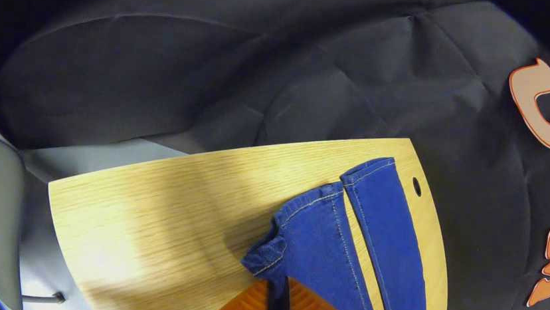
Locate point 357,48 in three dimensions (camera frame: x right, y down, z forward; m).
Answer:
(0.251, -0.393, 0.560)

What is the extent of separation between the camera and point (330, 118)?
73.2cm

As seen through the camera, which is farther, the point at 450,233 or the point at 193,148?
the point at 193,148

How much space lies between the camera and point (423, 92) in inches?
21.12

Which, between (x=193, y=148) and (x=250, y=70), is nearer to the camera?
(x=250, y=70)

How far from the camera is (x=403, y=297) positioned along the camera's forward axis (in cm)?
24.1

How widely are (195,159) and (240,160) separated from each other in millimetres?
41

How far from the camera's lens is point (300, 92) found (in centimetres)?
70.8

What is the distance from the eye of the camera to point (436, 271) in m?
0.402

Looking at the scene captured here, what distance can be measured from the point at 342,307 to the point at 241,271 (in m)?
0.130

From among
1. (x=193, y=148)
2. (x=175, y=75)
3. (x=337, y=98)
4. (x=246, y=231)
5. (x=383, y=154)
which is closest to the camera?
(x=246, y=231)

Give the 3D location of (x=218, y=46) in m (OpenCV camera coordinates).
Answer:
(-0.138, -0.315, 0.460)

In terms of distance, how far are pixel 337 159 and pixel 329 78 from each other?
492 millimetres

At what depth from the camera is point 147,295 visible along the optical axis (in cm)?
8.8

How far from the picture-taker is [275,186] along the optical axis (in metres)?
0.195

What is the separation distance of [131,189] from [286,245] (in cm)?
13.2

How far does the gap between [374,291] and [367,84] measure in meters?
0.659

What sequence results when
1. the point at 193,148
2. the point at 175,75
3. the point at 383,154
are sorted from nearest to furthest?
1. the point at 383,154
2. the point at 175,75
3. the point at 193,148

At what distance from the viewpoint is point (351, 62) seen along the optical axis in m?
0.599

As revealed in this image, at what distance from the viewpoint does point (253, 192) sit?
17.8 cm

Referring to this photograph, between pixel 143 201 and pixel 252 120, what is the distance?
734 millimetres

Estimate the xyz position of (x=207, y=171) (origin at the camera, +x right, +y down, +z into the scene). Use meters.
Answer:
(-0.053, 0.014, 0.160)
